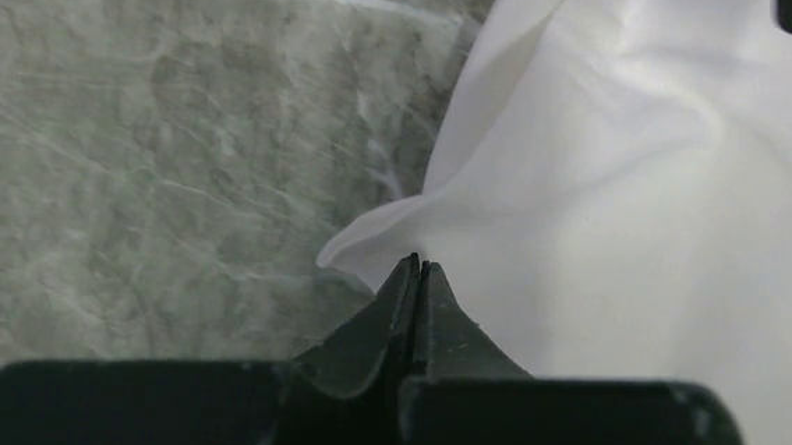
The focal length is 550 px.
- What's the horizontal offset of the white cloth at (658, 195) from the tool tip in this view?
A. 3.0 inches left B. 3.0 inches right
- B
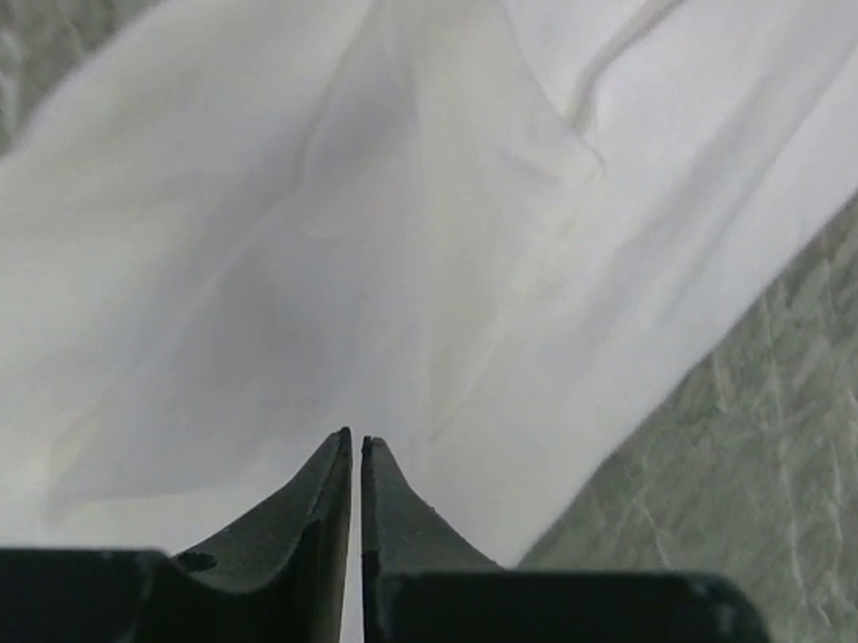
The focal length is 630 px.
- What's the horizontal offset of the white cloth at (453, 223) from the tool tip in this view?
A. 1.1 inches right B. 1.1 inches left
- A
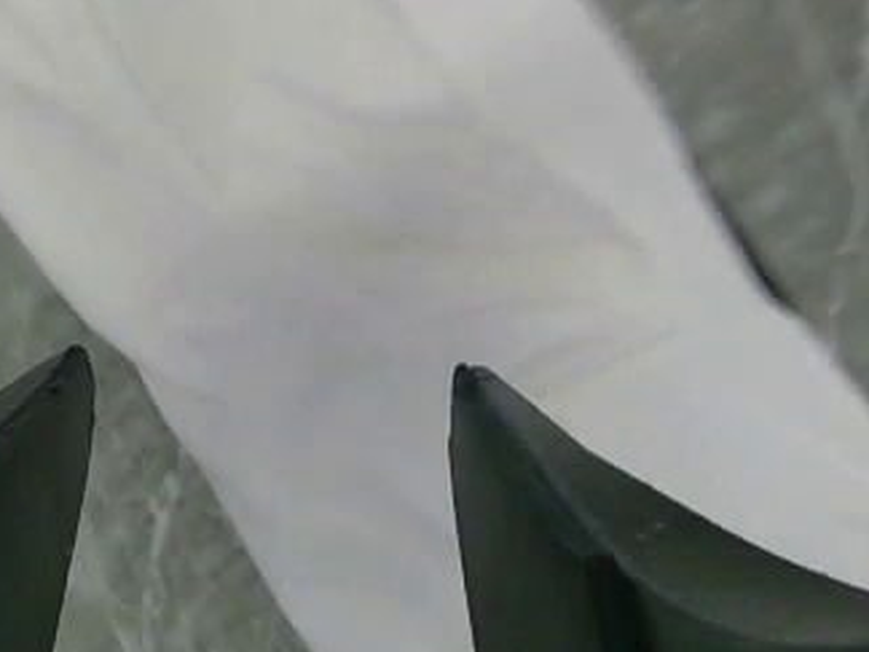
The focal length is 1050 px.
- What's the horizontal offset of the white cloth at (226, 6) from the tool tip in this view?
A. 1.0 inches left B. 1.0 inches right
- A
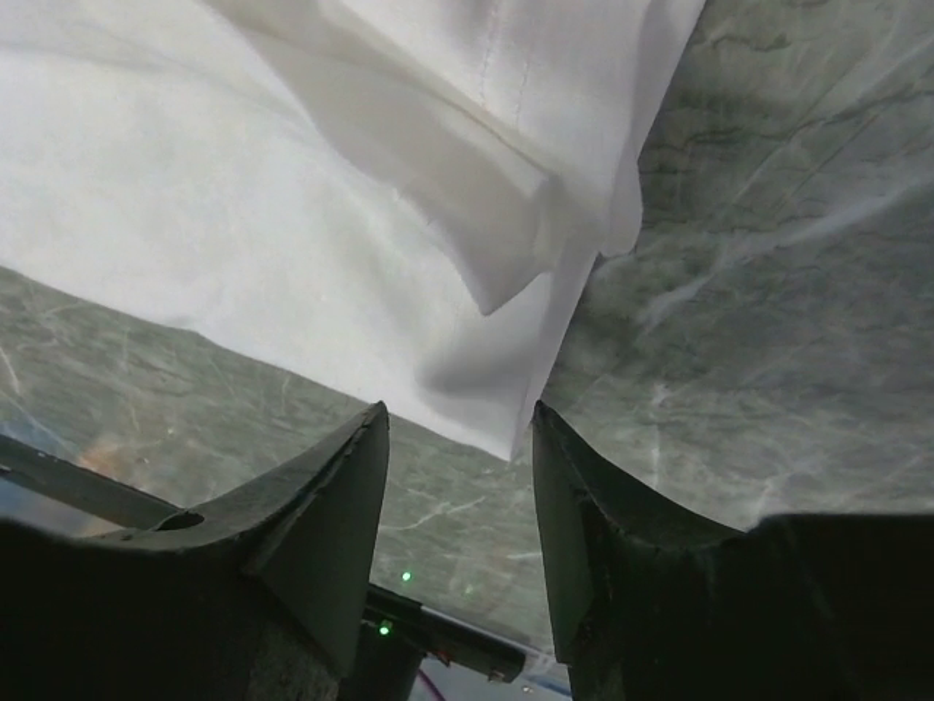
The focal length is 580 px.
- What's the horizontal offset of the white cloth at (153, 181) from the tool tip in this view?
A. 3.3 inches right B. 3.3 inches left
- B
